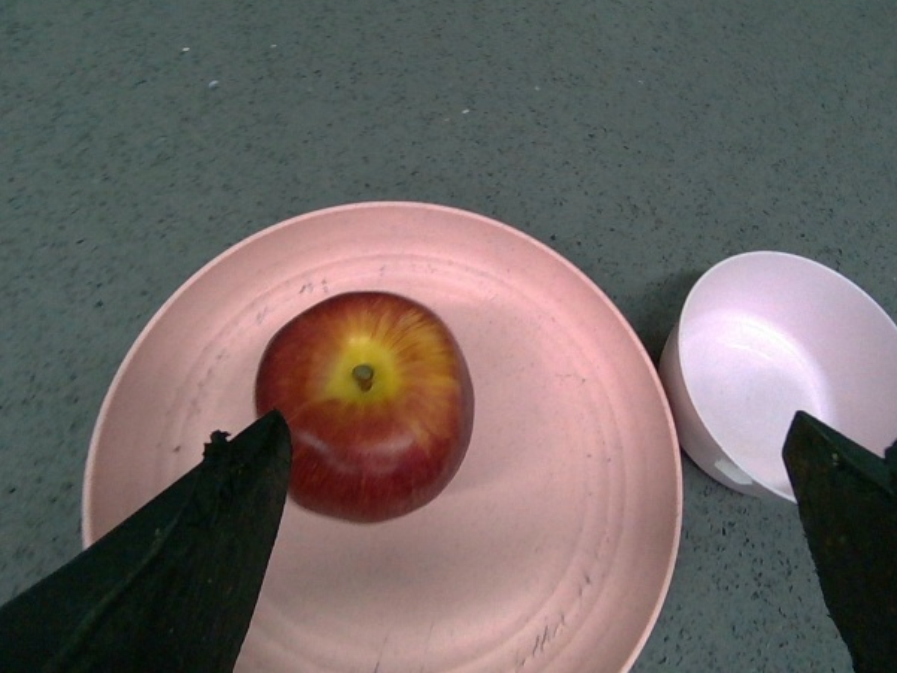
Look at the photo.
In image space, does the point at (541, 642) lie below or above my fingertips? Below.
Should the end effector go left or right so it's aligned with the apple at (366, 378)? Left.
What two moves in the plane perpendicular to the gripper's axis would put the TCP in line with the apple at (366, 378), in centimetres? Left: 4.5 centimeters, then down: 4.2 centimeters.
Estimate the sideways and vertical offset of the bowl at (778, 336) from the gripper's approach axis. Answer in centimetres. Right: 14.9 centimeters, then down: 9.5 centimeters.
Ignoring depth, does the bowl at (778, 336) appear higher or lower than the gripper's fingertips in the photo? Higher.
